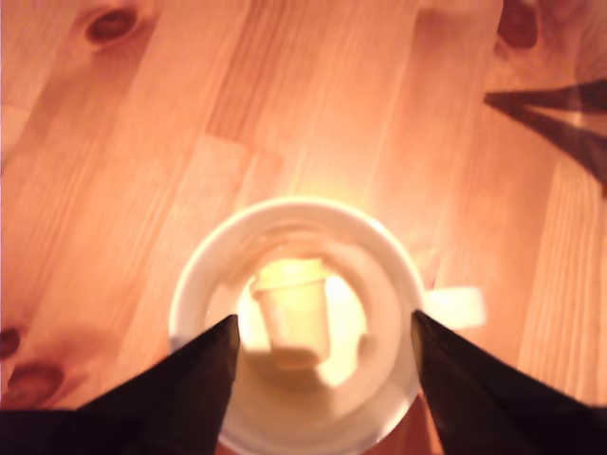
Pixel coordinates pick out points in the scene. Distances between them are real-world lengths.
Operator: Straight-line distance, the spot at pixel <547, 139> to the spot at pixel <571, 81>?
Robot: 3.8 centimetres.
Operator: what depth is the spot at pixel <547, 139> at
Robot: 22.8 centimetres.
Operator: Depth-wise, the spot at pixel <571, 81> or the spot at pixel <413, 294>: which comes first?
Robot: The spot at pixel <413, 294>.
